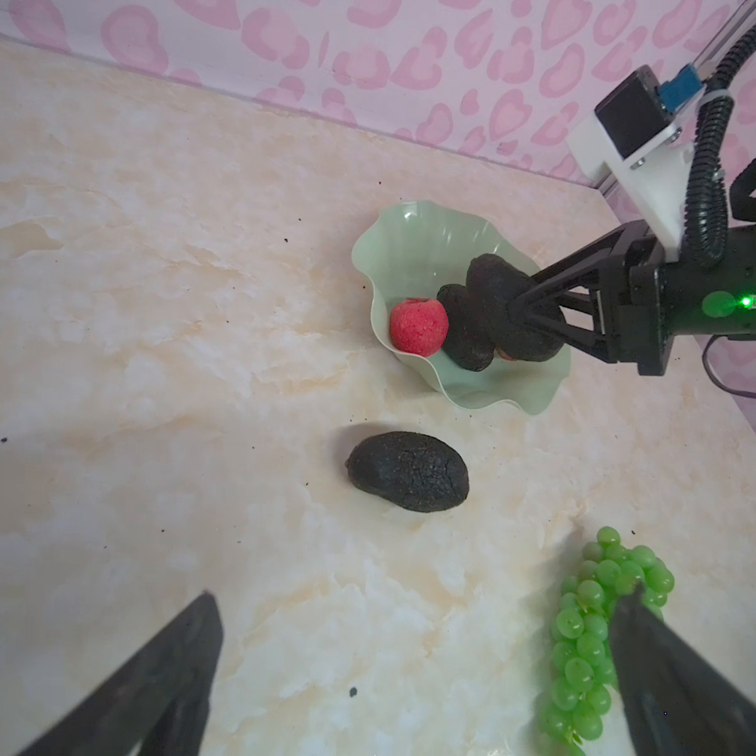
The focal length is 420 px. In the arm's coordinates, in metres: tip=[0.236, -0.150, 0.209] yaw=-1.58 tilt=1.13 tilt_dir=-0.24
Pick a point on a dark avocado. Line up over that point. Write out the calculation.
Dark avocado: at (404, 465)
Spot straight below the gripper: (258, 667)
Error right in the image ~ 0.070 m
Error up in the image ~ 0.109 m
Image right, in the arm's axes = (cos(yaw), sin(yaw)) = (cos(-1.58), sin(-1.58)) = (-0.009, -1.000)
Image up, in the arm's axes = (-sin(yaw), cos(yaw)) = (1.000, -0.009)
Move = error right * image right + error up * image up = 0.070 * (-0.009, -1.000) + 0.109 * (1.000, -0.009) = (0.108, -0.071) m
New position = tip + move = (0.236, -0.150) + (0.108, -0.071) = (0.344, -0.221) m
Length of the move = sqrt(0.108**2 + (-0.071)**2) = 0.129 m
Lined up before the move (within 0.02 m)? 0.129 >= 0.02, so no
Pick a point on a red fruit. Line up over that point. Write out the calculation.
Red fruit: at (417, 316)
Spot straight below the gripper: (258, 667)
Error right in the image ~ 0.079 m
Error up in the image ~ 0.237 m
Image right, in the arm's axes = (cos(yaw), sin(yaw)) = (cos(-1.58), sin(-1.58)) = (-0.009, -1.000)
Image up, in the arm's axes = (-sin(yaw), cos(yaw)) = (1.000, -0.009)
Move = error right * image right + error up * image up = 0.079 * (-0.009, -1.000) + 0.237 * (1.000, -0.009) = (0.236, -0.081) m
New position = tip + move = (0.236, -0.150) + (0.236, -0.081) = (0.472, -0.231) m
Length of the move = sqrt(0.236**2 + (-0.081)**2) = 0.250 m
Lined up before the move (within 0.02 m)? 0.250 >= 0.02, so no
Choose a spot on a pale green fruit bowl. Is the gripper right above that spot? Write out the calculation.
Pale green fruit bowl: at (412, 253)
Spot straight below the gripper: (258, 667)
Error right in the image ~ 0.084 m
Error up in the image ~ 0.334 m
Image right, in the arm's axes = (cos(yaw), sin(yaw)) = (cos(-1.58), sin(-1.58)) = (-0.009, -1.000)
Image up, in the arm's axes = (-sin(yaw), cos(yaw)) = (1.000, -0.009)
Move = error right * image right + error up * image up = 0.084 * (-0.009, -1.000) + 0.334 * (1.000, -0.009) = (0.333, -0.087) m
New position = tip + move = (0.236, -0.150) + (0.333, -0.087) = (0.569, -0.237) m
Length of the move = sqrt(0.333**2 + (-0.087)**2) = 0.344 m
Lined up (within 0.02 m)? 0.344 >= 0.02, so no
